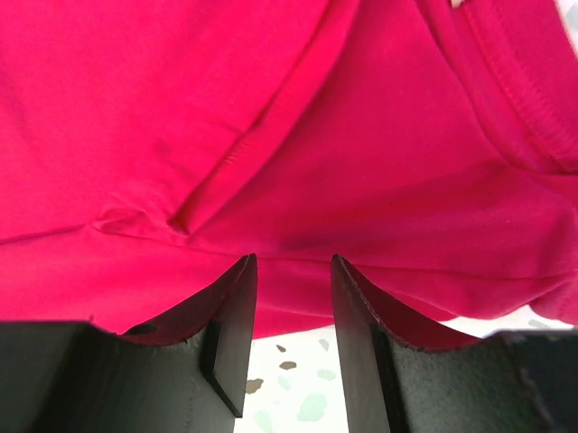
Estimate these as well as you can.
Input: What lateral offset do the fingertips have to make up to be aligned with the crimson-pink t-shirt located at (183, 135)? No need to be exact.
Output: Left: 0.05 m.
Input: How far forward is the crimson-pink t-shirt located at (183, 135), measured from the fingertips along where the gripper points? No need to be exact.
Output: 0.06 m.
